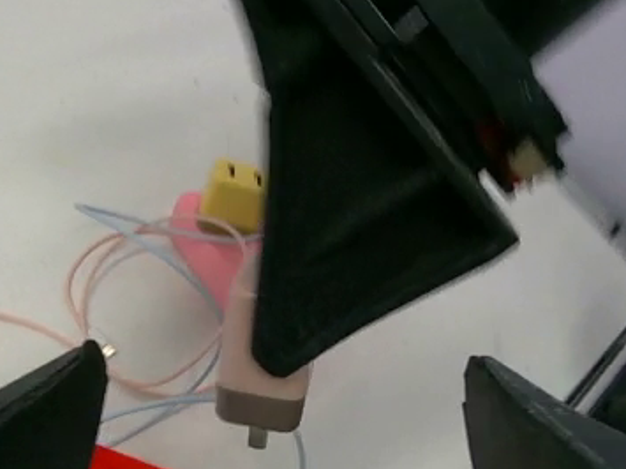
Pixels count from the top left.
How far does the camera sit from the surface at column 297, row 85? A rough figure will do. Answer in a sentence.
Seen from the camera, the surface at column 297, row 85 lies at a depth of 16 cm.
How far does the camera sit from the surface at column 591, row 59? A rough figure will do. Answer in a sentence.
Seen from the camera, the surface at column 591, row 59 lies at a depth of 74 cm.
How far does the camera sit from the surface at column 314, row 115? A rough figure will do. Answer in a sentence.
Seen from the camera, the surface at column 314, row 115 lies at a depth of 17 cm.
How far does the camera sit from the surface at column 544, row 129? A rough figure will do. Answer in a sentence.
Seen from the camera, the surface at column 544, row 129 lies at a depth of 15 cm.
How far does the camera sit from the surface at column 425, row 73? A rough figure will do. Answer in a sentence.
Seen from the camera, the surface at column 425, row 73 lies at a depth of 16 cm.
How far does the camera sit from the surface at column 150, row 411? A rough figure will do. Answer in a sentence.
Seen from the camera, the surface at column 150, row 411 lies at a depth of 41 cm.
